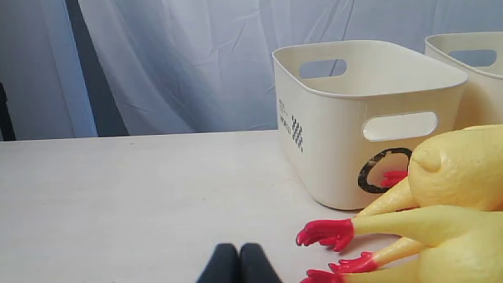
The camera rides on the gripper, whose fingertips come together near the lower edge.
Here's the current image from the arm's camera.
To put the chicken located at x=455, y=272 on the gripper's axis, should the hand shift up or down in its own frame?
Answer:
Down.
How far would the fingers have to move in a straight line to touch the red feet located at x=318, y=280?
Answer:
About 235 mm.
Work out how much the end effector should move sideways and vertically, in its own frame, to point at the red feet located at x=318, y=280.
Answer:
66 mm to the right, then 136 mm down.
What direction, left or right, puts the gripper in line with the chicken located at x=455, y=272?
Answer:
Right.
